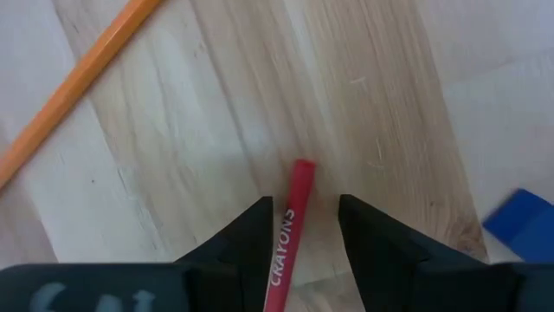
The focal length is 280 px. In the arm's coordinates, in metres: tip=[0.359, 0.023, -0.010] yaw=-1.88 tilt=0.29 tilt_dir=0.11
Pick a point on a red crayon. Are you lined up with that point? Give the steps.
Red crayon: pixel (288, 226)
Going straight down, the gripper lands at: (305, 207)
Gap right in the picture ~ -0.006 m
Gap up in the picture ~ -0.006 m
Picture right, in the arm's axes = (cos(yaw), sin(yaw)) = (cos(-1.88), sin(-1.88)) = (-0.304, -0.953)
Picture up, in the arm's axes = (-sin(yaw), cos(yaw)) = (0.953, -0.304)
Move = gap right * picture right + gap up * picture up = -0.006 * (-0.304, -0.953) + (-0.006) * (0.953, -0.304) = (-0.004, 0.008) m
Goal = tip + move = (0.359, 0.023) + (-0.004, 0.008) = (0.355, 0.031) m
Length of the move = sqrt((-0.004)**2 + 0.008**2) = 0.009 m
Lined up (within 0.02 m)? 0.009 < 0.02, so yes
